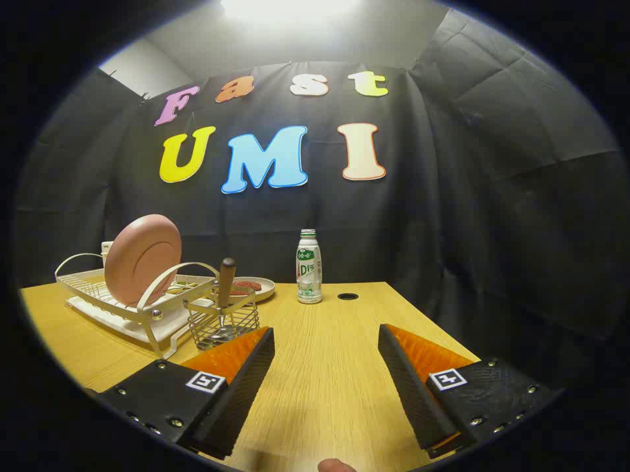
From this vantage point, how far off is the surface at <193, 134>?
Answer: ~80.6 centimeters
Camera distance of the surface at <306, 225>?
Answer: ~74.9 centimeters
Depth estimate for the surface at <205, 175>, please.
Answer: ~79.3 centimeters
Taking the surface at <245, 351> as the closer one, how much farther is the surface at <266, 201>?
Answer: ~66.0 centimeters
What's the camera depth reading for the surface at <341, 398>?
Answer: ~15.1 centimeters
